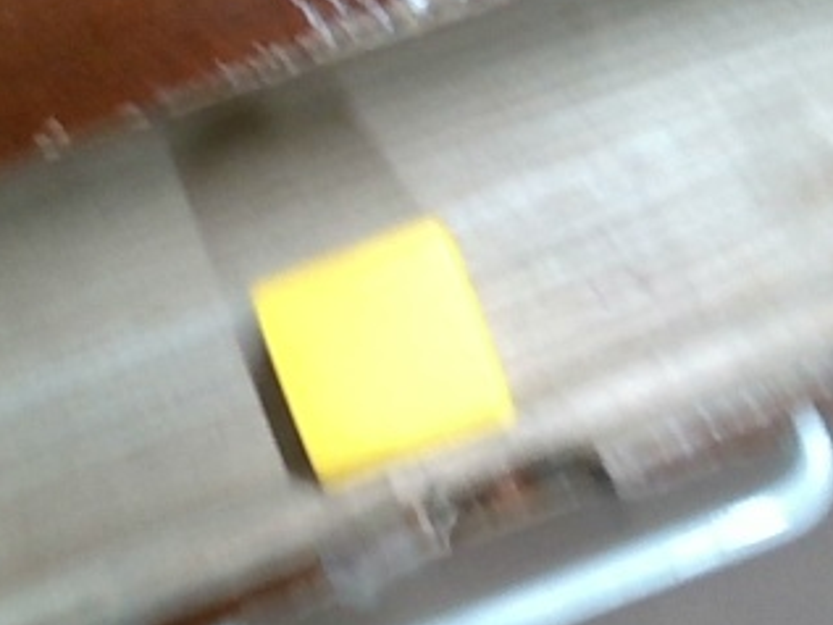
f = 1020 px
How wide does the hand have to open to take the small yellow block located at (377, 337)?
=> about 0.049 meters
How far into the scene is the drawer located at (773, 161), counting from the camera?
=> about 0.281 meters
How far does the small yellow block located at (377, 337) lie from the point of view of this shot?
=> about 0.232 meters
